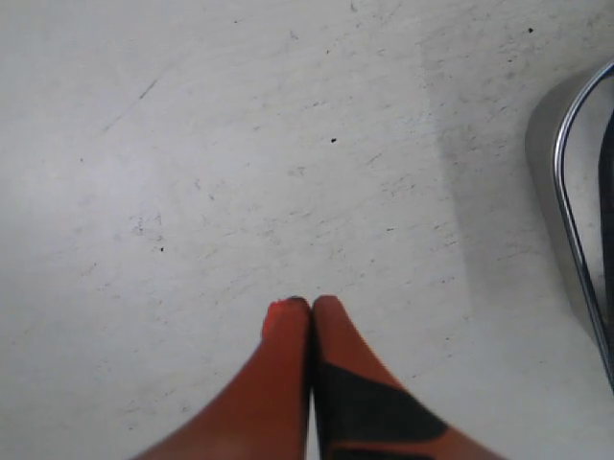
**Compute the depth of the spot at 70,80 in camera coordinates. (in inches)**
8.9 in

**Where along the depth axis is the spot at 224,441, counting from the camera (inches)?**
2.4 in

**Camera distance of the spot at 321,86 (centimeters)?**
21.4 cm

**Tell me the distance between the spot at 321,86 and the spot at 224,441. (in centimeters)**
17.6 cm

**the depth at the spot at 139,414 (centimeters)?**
26.4 cm

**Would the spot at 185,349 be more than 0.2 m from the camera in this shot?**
yes

